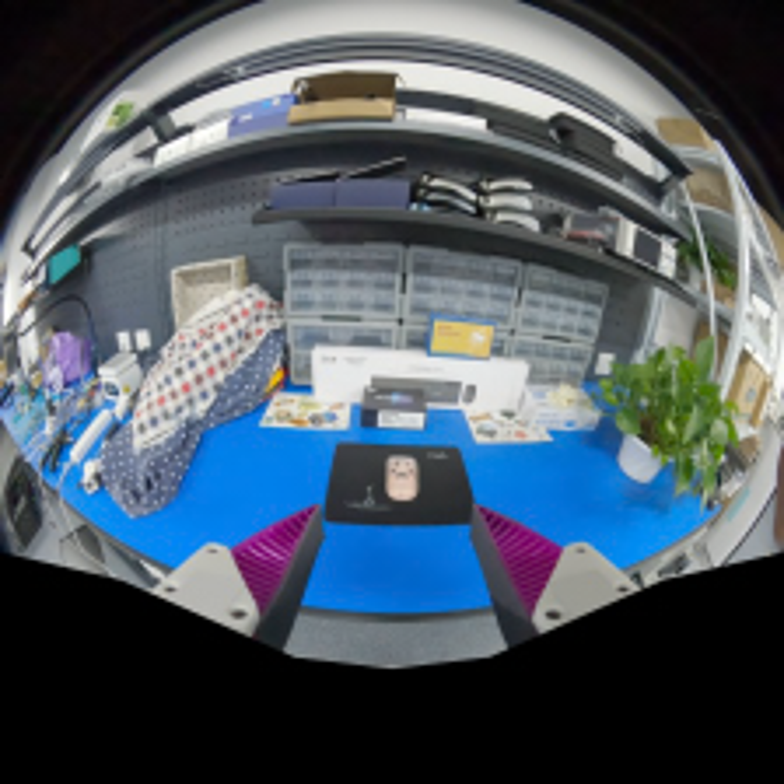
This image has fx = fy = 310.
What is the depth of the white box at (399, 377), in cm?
79.1
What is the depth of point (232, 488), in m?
0.494
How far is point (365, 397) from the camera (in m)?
0.711
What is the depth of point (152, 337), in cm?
91.1
